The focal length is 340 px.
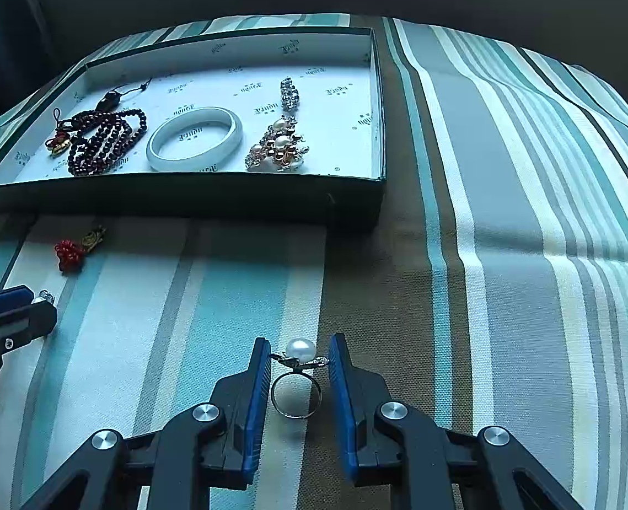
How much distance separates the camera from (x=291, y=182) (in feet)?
0.484

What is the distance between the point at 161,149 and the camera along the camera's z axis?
0.218 m

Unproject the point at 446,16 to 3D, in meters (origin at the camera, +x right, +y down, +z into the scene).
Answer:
(0.294, -0.517, 0.558)

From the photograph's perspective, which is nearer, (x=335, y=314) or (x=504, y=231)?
(x=335, y=314)

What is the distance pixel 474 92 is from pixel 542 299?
0.672ft

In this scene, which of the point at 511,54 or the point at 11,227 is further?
the point at 511,54

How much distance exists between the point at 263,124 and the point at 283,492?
0.723 feet

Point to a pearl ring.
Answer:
(298,380)

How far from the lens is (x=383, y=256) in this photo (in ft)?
0.530

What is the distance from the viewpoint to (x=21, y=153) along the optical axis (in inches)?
8.93

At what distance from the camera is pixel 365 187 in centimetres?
14.5

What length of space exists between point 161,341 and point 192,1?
79.8 centimetres

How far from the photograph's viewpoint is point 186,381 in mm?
131

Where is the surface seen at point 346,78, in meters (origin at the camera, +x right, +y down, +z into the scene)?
(0.029, -0.152, 0.262)

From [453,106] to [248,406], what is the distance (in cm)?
26.0

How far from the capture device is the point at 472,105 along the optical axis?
0.793ft

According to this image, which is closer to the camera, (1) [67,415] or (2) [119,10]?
(1) [67,415]

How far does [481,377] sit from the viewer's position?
12.6 cm
